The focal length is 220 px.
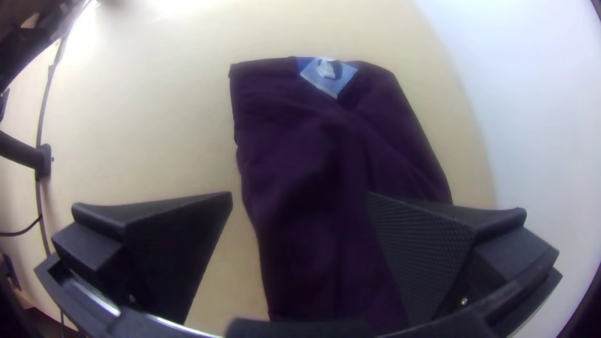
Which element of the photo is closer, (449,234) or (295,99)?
(449,234)

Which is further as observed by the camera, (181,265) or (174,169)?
(174,169)

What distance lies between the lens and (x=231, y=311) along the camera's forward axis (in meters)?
0.158

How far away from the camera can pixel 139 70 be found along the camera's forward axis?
0.645 feet

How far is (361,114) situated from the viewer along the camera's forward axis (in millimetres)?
178

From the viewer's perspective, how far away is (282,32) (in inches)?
10.17

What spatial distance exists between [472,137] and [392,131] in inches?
11.05

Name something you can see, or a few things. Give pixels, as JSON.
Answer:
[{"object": "cloth", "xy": [307, 175]}]

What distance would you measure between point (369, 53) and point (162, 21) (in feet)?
1.006

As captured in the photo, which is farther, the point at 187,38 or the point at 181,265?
the point at 187,38

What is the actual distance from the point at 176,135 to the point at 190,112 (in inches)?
1.08

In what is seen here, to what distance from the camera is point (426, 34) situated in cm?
36.2

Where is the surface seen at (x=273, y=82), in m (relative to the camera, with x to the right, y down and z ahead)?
(-0.023, -0.051, 0.175)

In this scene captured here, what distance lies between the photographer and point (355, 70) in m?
0.203

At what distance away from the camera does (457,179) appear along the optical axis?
271 mm

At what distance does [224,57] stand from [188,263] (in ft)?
0.735

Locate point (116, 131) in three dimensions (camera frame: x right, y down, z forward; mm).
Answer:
(-206, -13, 173)

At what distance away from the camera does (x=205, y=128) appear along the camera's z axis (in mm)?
202
